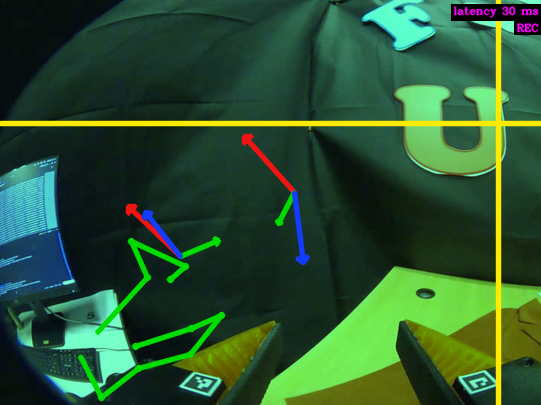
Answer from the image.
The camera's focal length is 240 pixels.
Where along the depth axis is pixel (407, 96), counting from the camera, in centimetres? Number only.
51.3
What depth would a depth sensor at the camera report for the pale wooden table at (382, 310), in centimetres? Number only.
42.3
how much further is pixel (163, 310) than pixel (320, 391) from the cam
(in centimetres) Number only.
33.5
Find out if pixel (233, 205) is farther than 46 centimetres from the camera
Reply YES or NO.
YES.
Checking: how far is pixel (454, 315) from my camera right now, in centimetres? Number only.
32.9
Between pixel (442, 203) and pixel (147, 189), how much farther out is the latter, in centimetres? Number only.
9.7
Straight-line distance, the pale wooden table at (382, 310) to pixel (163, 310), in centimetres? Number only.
59.3
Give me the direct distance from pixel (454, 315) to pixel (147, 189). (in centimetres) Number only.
80.3
